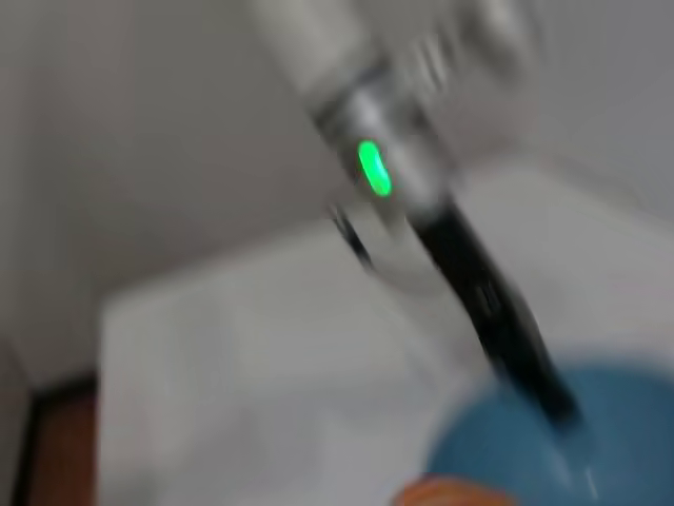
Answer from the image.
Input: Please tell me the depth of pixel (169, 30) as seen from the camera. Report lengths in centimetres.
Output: 108.5
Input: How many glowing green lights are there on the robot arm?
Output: There is one glowing green light.
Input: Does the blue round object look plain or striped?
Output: Plain
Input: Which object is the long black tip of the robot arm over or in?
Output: The blue bowl
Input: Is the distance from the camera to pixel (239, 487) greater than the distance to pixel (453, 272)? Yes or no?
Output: Yes
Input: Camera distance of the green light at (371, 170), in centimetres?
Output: 34.6
